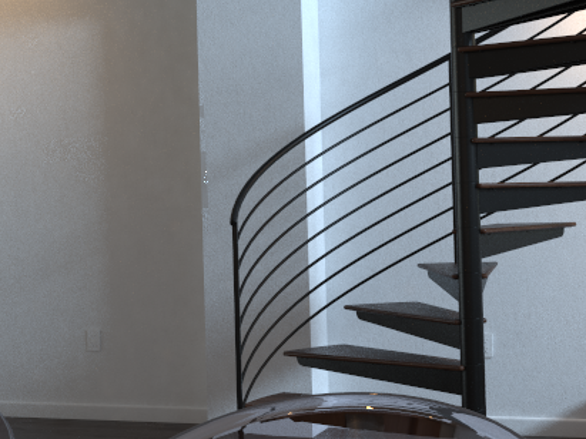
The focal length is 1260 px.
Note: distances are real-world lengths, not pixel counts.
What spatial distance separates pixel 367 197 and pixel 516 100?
1842 mm

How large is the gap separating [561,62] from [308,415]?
375 centimetres

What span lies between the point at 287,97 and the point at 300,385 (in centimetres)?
153

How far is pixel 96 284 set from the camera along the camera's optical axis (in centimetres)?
743

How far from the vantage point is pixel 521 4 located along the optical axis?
490 centimetres

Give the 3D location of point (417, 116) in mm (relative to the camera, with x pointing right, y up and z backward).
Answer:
(665, 556, -6804)

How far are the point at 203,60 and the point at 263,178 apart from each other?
28.9 inches

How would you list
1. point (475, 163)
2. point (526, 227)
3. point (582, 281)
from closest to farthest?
point (475, 163) < point (526, 227) < point (582, 281)

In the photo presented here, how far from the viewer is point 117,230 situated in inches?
290

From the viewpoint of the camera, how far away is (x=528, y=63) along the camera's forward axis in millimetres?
5049

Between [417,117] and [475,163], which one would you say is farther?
[417,117]

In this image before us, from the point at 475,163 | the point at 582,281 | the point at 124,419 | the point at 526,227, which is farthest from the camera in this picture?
the point at 124,419

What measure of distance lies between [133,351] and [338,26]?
7.28 ft

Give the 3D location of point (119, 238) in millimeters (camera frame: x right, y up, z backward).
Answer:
(-1019, -112, -7374)

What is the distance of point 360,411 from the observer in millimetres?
1451

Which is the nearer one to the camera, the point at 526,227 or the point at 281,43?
the point at 526,227

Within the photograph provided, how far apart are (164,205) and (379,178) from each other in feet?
4.22

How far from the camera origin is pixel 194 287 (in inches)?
285

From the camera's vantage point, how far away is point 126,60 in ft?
24.1

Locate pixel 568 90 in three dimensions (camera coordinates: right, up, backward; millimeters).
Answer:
(1100, 517, -5087)

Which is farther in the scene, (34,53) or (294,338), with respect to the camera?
(34,53)

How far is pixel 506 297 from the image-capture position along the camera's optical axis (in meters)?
6.68

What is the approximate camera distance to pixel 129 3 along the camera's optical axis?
7.33 m
